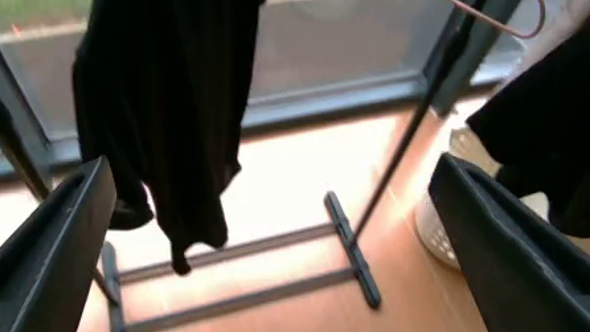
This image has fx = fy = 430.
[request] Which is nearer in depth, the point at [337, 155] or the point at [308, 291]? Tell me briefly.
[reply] Looks like the point at [308, 291].
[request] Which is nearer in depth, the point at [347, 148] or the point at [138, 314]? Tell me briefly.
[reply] Looks like the point at [138, 314].
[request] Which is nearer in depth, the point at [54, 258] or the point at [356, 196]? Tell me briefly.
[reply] Looks like the point at [54, 258].
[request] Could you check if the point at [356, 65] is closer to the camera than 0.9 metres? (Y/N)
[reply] N
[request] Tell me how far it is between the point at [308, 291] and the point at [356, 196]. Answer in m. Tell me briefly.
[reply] ~0.4 metres
